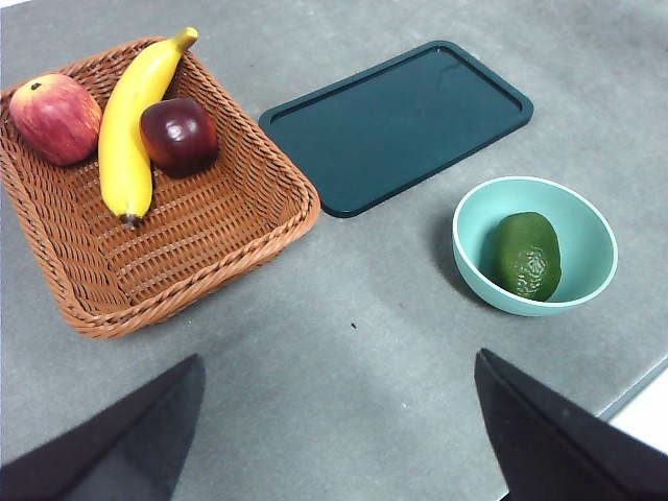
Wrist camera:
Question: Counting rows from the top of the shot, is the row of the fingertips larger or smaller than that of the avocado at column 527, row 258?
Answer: The row number is larger for the fingertips.

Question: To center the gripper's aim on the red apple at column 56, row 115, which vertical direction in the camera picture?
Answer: The gripper should go up.

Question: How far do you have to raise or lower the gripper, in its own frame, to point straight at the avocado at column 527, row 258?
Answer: The up/down move of the end effector in its own frame that lines it up with the avocado at column 527, row 258 is 2.4 inches down.

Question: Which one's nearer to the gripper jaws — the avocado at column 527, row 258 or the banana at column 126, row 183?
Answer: The nearer one: the avocado.

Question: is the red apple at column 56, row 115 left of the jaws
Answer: Yep.

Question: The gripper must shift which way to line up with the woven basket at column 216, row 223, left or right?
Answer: Easy: left.

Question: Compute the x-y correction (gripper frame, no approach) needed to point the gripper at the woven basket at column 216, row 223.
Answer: Move 4.4 inches to the left and 2.1 inches down.

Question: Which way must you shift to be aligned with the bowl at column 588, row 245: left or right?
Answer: Right.

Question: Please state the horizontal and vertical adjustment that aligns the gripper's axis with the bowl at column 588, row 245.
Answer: The sideways and vertical offset from the gripper's axis to the bowl at column 588, row 245 is 7.6 inches to the right and 2.3 inches down.

